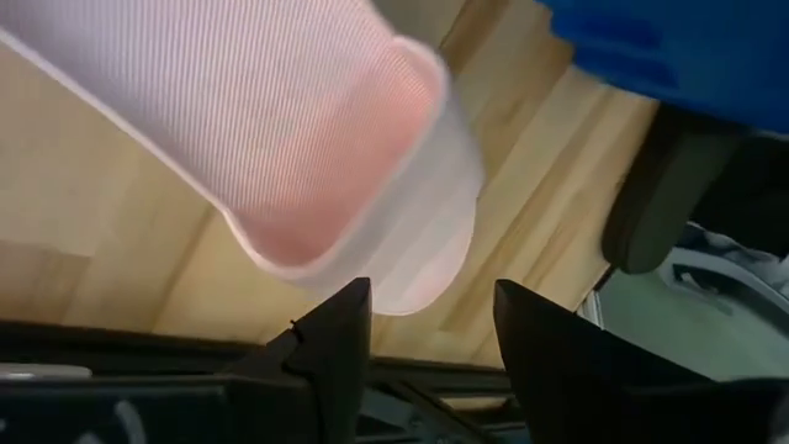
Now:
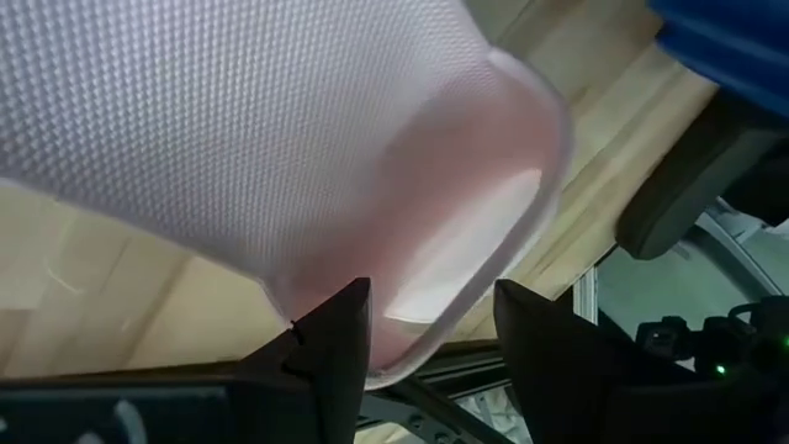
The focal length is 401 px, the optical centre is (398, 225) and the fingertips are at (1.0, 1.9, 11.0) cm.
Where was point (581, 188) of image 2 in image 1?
[547, 197]
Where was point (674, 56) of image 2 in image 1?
[588, 73]
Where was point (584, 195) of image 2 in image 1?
[553, 206]
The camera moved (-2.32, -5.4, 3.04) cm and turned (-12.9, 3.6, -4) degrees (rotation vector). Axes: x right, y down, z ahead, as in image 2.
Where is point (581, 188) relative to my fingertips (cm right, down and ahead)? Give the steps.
Same point in image 1: (547, 197)
Lens distortion: small
Without the rotation = (547, 197) rotated by (12.9, -3.6, 4) degrees = (529, 115)
Parallax in y = 115 - 188 = -73 px
Pixels from centre = 115 - 225 = -110 px
Depth = (focal length · move down - pixels from centre · move ahead) / parallax = (401 · (-5.4) - (-110) · 3.04) / (-73) = (-2165.4 - (-334.4)) / (-73) = -1831 / (-73) = 25.1 cm
Right of the camera = (x - centre x) · depth / focal length = (581 - 398) · 25.1 / 401 = 11.5 cm
Down from the camera = (y - centre y) · depth / focal length = (188 - 225) · 25.1 / 401 = -2.3 cm
Offset = (right, down, depth) - fingertips = (11.5, -2.3, 25.1) - (1.0, 1.9, 11.0) = (10.5, -4.2, 14.1) cm
Between the fingers? no
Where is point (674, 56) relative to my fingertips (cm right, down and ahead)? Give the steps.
Same point in image 1: (588, 73)
Lens distortion: small
Without the rotation = (588, 73) rotated by (12.9, -3.6, 4) degrees = (592, -20)
Parallax in x = 592 - 674 = -82 px
Pixels from centre = 592 - 398 = 194 px
Depth = (focal length · move right - pixels from centre · move ahead) / parallax = (401 · (-2.32) - 194 · 3.04) / (-82) = (-930.32 - 589.76) / (-82) = -1520.08 / (-82) = 18.5 cm
Right of the camera ≈ 13.0 cm
Down from the camera ≈ -7.9 cm
Offset = (right, down, depth) - fingertips = (13.0, -7.9, 18.5) - (1.0, 1.9, 11.0) = (12.0, -9.8, 7.5) cm
Between the fingers? no
